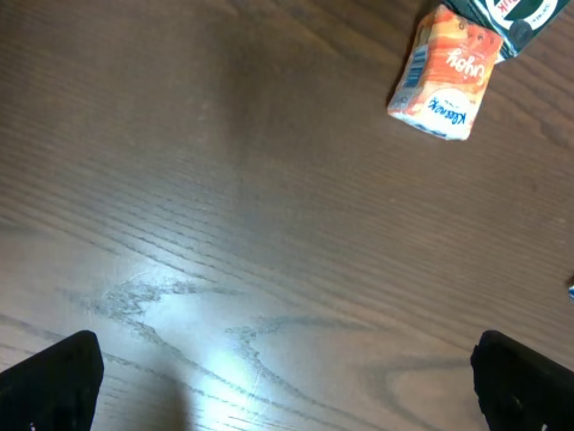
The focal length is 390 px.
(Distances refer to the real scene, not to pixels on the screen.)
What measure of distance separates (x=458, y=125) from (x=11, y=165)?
293mm

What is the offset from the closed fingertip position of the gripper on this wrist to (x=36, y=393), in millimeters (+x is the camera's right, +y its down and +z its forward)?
(-45, -1, -24)

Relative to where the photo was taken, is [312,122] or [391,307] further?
[391,307]

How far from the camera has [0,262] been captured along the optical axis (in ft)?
0.829

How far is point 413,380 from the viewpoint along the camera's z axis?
317 millimetres

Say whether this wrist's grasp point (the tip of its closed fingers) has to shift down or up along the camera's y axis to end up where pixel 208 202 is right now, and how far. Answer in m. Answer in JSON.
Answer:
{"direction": "up", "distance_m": 0.043}

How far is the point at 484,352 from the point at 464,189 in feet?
0.768

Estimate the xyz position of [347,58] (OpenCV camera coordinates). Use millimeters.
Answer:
(42, -110, 272)

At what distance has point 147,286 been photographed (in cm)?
27.1

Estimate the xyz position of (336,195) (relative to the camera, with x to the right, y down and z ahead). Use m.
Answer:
(0.036, -0.014, 0.285)

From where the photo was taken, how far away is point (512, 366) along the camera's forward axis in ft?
0.262

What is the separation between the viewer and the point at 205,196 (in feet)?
0.883

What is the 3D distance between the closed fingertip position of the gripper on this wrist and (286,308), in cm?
19.8

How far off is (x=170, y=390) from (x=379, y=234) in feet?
0.638

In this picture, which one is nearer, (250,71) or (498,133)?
(250,71)

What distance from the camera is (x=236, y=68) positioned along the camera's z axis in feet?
0.858

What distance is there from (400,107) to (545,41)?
0.140 metres

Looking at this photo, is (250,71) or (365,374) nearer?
(250,71)

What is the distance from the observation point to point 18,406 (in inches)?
2.60

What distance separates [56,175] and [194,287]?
11.8 cm

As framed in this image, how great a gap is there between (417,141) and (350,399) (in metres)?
0.208

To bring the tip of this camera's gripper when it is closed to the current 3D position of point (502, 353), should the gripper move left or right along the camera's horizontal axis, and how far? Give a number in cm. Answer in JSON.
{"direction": "right", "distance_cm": 4.9}

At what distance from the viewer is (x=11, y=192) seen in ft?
0.814

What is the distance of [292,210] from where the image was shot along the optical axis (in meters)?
0.281

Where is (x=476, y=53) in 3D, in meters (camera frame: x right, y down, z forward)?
(0.123, -0.105, 0.252)
